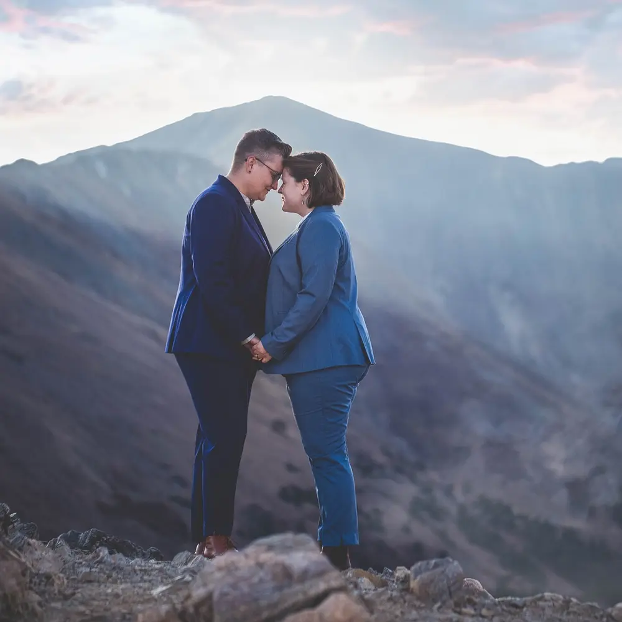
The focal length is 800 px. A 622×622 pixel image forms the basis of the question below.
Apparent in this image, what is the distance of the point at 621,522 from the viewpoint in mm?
18344

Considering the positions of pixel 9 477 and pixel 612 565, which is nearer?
pixel 9 477

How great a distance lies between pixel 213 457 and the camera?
318 centimetres

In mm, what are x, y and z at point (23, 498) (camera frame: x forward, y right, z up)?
(9008, -3228, -2104)

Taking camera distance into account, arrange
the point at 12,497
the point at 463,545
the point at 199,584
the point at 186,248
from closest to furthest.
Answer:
1. the point at 199,584
2. the point at 186,248
3. the point at 12,497
4. the point at 463,545

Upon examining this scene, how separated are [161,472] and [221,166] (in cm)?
776

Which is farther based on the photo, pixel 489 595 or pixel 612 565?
pixel 612 565

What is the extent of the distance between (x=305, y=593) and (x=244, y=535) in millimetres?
9581

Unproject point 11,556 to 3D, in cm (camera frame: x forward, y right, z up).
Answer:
(259, -96, -79)

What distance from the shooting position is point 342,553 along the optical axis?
119 inches

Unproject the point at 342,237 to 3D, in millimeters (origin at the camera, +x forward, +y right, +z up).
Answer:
(3027, 118, 278)

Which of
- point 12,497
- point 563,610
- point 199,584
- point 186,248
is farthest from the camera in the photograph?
point 12,497

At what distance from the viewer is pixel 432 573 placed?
2686mm

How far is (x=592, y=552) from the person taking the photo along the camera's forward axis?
17.8m

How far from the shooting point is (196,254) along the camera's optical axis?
10.2ft

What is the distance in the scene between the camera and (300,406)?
300 centimetres

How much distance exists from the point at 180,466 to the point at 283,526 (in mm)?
2490

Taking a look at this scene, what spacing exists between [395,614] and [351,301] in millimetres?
1153

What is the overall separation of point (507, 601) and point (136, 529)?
801 centimetres

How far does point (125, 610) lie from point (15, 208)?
11.4m

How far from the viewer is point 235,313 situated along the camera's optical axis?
3.06 meters

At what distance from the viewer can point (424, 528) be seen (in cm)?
1556

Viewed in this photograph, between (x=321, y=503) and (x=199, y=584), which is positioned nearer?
(x=199, y=584)
